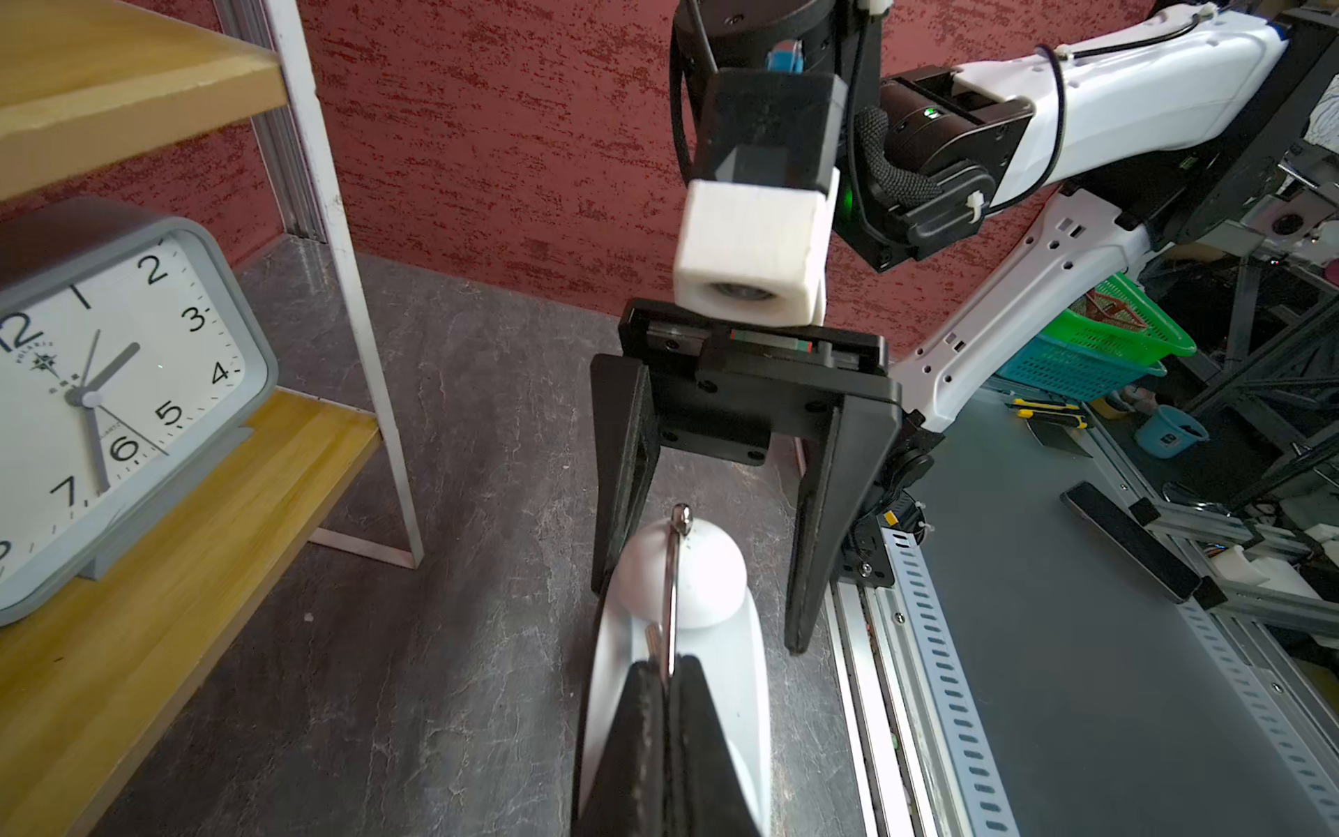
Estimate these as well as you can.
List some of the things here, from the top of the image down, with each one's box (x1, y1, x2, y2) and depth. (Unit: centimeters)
1. black smartphone: [1061, 481, 1201, 603], 57.1 cm
2. white ball: [610, 518, 747, 630], 11.8 cm

